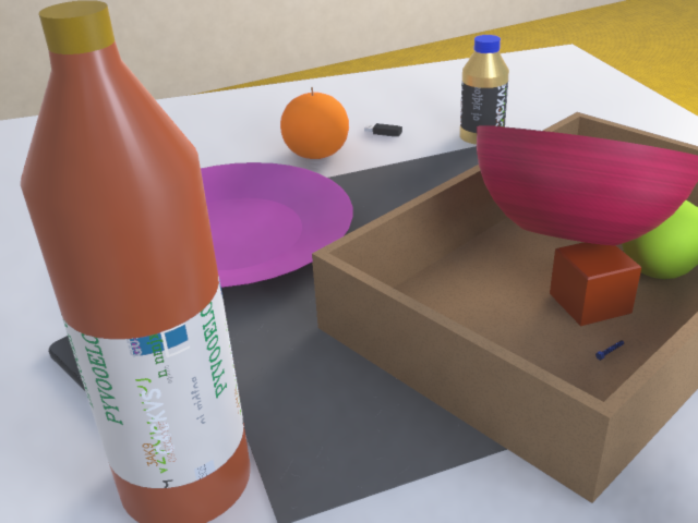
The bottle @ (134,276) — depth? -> 370 millimeters
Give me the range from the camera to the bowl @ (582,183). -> 532 millimeters
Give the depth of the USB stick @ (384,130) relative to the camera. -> 958 millimeters
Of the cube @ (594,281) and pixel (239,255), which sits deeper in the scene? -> pixel (239,255)
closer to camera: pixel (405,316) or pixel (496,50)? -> pixel (405,316)
